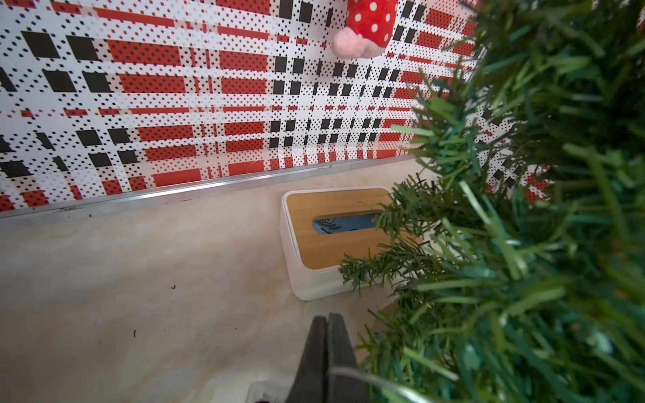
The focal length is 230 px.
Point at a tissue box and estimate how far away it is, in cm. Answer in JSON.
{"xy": [300, 279], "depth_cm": 24.8}
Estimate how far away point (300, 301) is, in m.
0.274
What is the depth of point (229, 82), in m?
0.339
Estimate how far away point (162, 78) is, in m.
0.296
